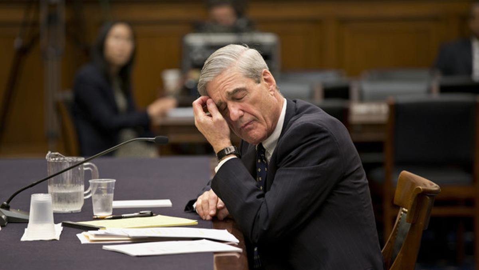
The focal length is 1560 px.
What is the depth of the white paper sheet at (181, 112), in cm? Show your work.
Endpoints: (166, 113), (193, 113)
Physical size ≈ 17.7 cm
Size in pixels = 193 − 166 = 27 px
Distance from the camera = focal length × physical size / size in pixels = 1560 × 17.7 / 27 = 1022.7 cm
